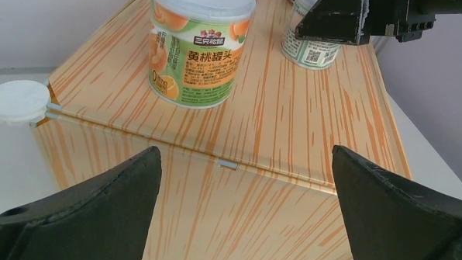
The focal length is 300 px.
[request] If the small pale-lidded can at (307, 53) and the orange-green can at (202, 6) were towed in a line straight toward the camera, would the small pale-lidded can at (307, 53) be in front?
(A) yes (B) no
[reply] B
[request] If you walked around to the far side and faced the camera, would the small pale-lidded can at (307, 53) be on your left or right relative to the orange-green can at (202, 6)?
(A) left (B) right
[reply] A
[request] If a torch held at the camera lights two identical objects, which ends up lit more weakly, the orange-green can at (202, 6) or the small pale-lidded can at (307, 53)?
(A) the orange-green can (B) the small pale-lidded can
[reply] B
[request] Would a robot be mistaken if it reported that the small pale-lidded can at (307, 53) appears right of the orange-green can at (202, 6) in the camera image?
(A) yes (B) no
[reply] B
